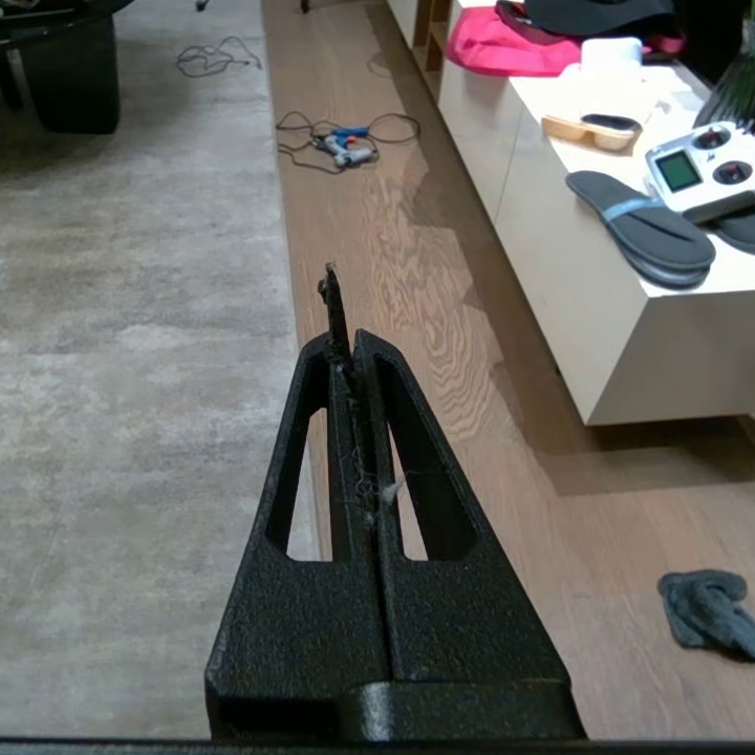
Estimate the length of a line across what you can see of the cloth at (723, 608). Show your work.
Actual span ≈ 12.1 cm
Edge pixels: (714, 650), (731, 572)
Span in pixels = √((731 - 714)² + (650 - 572)²) = 80 px
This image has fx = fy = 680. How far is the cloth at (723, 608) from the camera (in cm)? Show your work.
Depth = focal length × actual span / span in pixels = 680 × 12.1 / 80 = 102.8 cm
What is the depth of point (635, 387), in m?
1.09
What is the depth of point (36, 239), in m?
1.68
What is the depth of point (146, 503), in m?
1.19
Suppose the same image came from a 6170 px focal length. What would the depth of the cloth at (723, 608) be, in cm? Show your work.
Depth = focal length × actual span / span in pixels = 6170 × 12.1 / 80 = 933.2 cm
